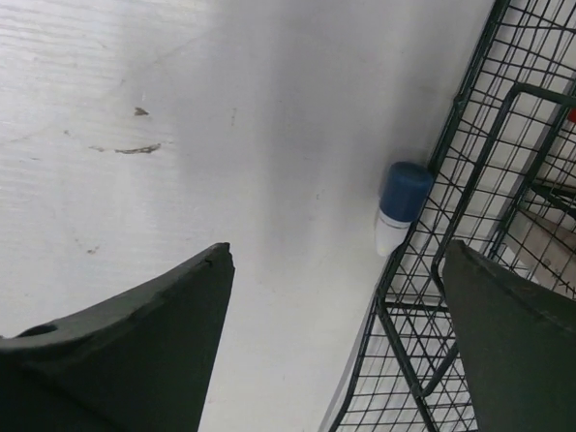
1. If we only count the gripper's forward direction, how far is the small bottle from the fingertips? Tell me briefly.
About 51 mm, forward only.
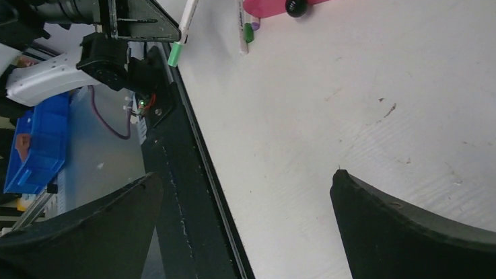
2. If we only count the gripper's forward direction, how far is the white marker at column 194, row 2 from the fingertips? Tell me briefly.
About 284 mm, forward only.
